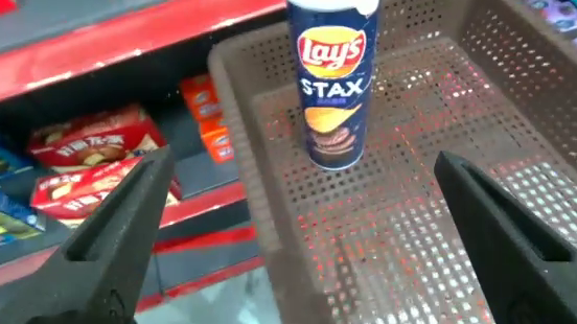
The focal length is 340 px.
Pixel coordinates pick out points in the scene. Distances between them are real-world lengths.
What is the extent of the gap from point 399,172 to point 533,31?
0.208 meters

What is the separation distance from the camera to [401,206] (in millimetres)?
374

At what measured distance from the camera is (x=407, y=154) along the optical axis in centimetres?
40.7

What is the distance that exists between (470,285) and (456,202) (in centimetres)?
26.6

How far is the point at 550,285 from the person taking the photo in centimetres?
7.1

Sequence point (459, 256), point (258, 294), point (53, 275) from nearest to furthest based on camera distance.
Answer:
point (53, 275) → point (459, 256) → point (258, 294)

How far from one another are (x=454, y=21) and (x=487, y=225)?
1.499ft

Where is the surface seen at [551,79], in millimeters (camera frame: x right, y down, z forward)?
(280, -87, 366)

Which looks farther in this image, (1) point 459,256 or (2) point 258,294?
(2) point 258,294

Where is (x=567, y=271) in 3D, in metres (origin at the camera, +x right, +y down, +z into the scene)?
(0.061, 0.024, 0.075)

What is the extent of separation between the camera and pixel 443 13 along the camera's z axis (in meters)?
0.456

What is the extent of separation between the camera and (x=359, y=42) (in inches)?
9.69

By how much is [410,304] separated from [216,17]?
14.38 inches

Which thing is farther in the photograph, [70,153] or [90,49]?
[70,153]

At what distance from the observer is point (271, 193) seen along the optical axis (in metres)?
0.335

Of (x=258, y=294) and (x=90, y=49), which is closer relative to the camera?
(x=90, y=49)

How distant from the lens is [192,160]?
0.783m

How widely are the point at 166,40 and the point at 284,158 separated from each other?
0.191 m

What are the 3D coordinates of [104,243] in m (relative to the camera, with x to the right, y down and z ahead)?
(-0.044, 0.019, 0.079)

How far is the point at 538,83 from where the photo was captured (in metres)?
0.380

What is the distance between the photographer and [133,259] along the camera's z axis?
86 millimetres

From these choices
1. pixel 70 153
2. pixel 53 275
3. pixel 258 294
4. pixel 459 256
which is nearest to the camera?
pixel 53 275

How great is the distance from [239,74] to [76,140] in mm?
427
